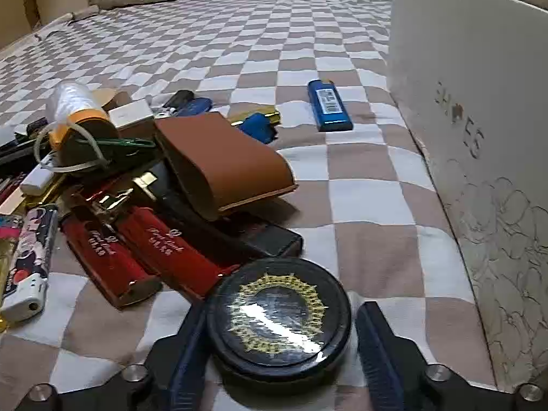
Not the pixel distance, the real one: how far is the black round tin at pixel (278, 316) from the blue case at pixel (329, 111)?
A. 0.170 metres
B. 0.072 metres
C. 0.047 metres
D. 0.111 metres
A
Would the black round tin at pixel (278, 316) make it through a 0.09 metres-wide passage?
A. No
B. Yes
B
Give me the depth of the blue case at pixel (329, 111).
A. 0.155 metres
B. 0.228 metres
B
